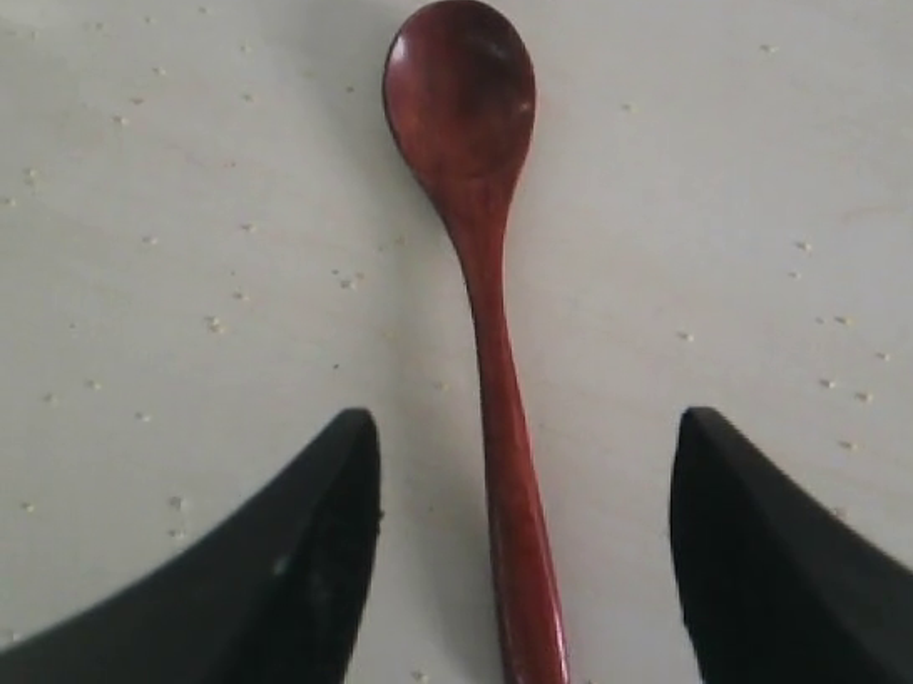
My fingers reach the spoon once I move 2 cm left, 4 cm up and 12 cm forward.
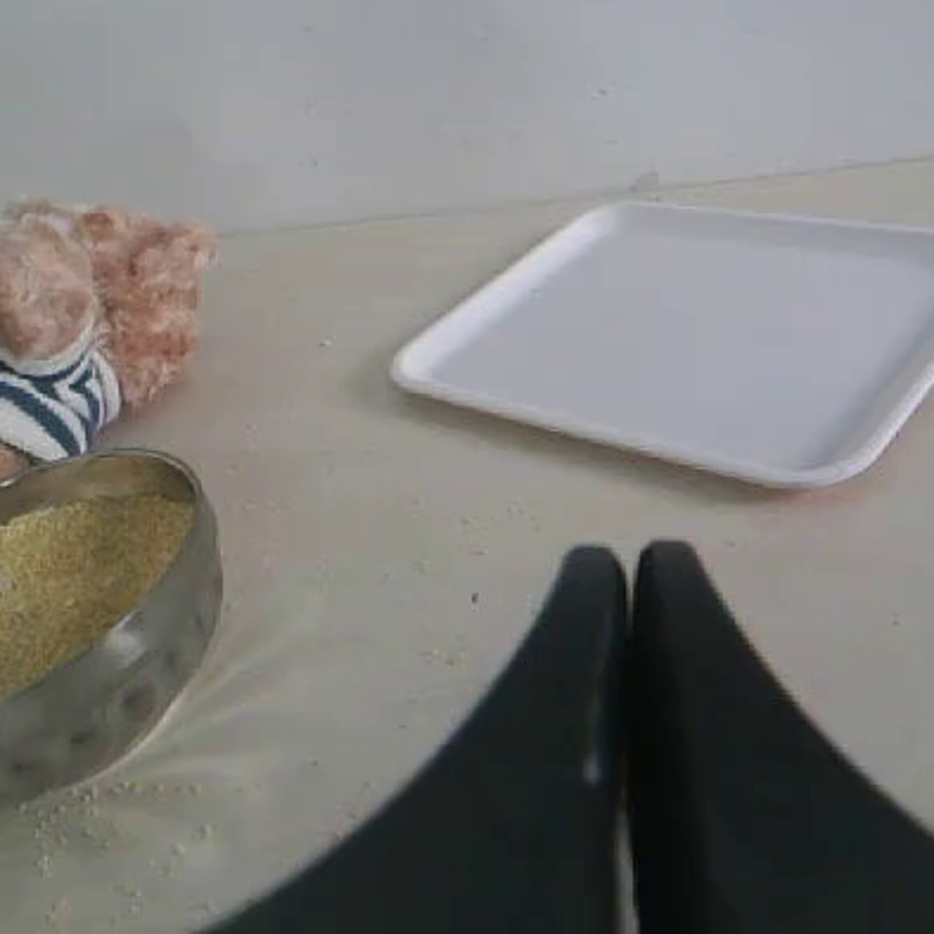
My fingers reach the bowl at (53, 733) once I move 17 cm left, 17 cm down and 19 cm forward.
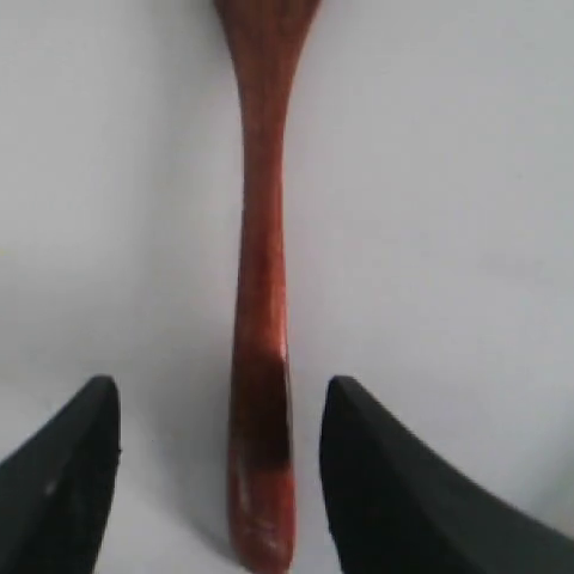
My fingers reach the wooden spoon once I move 1 cm right, 7 cm up and 3 cm forward.
